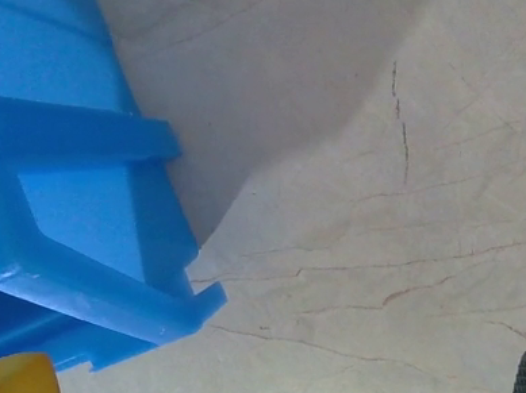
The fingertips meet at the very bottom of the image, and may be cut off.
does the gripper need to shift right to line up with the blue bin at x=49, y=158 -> No.
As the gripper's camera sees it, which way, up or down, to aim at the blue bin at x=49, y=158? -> Up.
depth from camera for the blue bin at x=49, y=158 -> 136mm.
